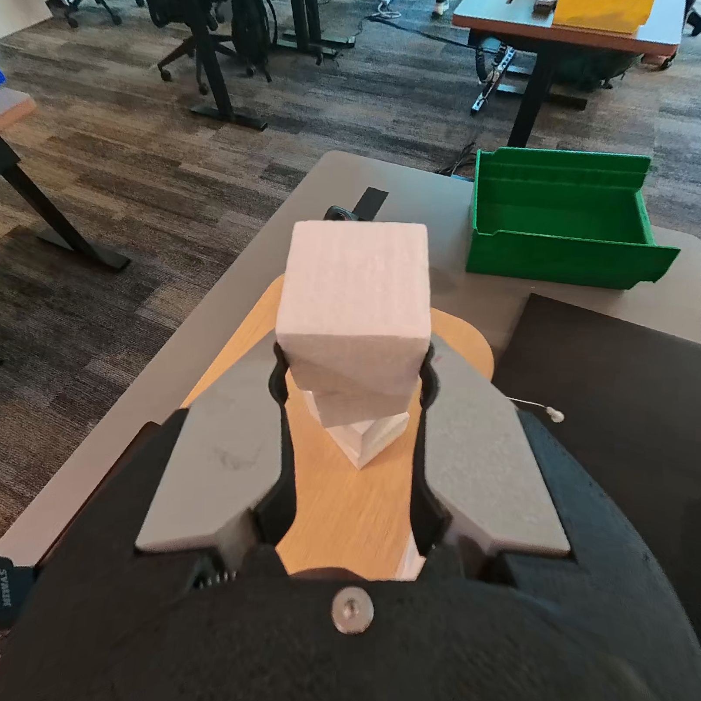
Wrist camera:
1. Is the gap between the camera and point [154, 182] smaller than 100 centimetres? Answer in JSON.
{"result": false}
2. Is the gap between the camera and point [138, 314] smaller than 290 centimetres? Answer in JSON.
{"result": true}
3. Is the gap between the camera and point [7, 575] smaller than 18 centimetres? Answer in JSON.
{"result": false}
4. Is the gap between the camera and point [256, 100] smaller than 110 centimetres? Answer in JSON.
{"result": false}
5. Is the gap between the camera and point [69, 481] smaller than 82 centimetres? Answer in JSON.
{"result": true}
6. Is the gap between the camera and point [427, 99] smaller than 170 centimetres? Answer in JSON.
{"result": false}
